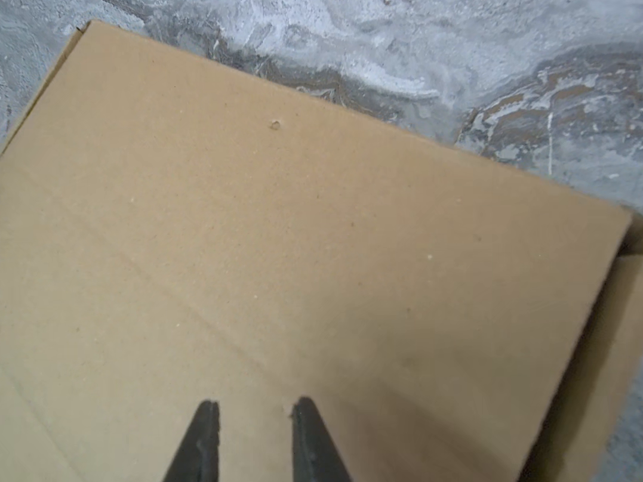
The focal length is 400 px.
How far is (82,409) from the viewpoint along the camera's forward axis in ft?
0.49

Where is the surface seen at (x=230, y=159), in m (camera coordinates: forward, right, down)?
(0.163, -0.039, -0.032)

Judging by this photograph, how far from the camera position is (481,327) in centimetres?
12.9

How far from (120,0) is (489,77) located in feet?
0.91

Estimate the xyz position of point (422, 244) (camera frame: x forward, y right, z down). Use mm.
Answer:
(138, 31, 0)

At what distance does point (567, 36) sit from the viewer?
7.68 inches

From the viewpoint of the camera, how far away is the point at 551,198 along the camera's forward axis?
5.21 inches

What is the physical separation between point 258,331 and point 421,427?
0.182ft

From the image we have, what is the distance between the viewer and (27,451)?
15.0 centimetres

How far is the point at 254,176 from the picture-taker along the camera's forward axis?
15.8cm

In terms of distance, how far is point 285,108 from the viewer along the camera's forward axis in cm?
16.3

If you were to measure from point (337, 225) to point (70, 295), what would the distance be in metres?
0.12

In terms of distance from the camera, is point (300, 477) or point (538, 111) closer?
point (300, 477)

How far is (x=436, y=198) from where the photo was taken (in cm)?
14.0

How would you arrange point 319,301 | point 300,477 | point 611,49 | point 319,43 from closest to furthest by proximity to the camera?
point 300,477 < point 319,301 < point 611,49 < point 319,43

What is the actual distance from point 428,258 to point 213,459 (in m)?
0.09

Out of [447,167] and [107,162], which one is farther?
[107,162]

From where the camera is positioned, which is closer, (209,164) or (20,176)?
(209,164)

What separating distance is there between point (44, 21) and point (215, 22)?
188mm

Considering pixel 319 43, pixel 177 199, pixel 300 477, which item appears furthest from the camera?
pixel 319 43

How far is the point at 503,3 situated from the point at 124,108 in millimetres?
196

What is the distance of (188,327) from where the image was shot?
14.8 centimetres

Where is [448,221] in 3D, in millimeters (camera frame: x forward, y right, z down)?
(138, 39, -7)
